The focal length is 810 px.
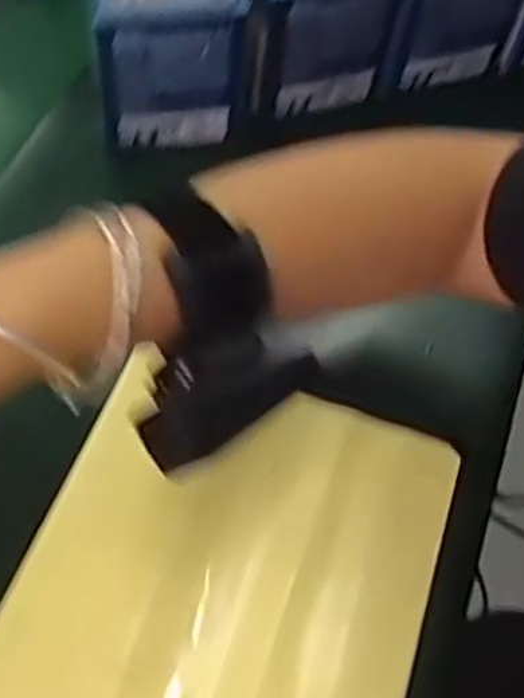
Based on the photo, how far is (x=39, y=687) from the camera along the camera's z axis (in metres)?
0.332

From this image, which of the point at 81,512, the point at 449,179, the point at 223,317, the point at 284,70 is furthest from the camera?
the point at 284,70

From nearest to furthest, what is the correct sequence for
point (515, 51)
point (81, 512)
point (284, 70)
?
1. point (81, 512)
2. point (284, 70)
3. point (515, 51)

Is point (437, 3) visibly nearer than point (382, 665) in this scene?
No

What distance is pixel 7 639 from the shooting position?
335 mm

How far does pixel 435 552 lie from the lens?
14.62 inches

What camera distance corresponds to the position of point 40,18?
554 mm

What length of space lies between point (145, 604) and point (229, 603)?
37 millimetres

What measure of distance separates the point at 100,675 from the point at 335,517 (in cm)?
12.4

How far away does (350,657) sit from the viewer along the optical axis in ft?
1.184

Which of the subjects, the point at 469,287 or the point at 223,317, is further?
the point at 469,287

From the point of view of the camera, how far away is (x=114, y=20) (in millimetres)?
409

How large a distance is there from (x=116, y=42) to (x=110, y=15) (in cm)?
1.3

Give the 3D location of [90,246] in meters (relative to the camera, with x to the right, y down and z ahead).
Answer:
(-0.056, -0.033, 0.262)

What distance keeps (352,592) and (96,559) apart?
0.116 meters

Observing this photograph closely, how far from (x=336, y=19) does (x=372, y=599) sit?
30.6 centimetres

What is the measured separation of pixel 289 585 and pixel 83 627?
0.093 m

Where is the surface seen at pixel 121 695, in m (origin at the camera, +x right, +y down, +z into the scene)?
(-0.060, 0.148, 0.339)

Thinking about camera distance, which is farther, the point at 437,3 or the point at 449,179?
the point at 437,3

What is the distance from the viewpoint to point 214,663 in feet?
1.156

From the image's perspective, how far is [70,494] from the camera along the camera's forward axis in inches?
14.03

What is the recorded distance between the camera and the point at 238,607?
1.187 ft

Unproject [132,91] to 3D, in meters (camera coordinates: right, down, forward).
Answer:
(-0.071, -0.140, 0.440)
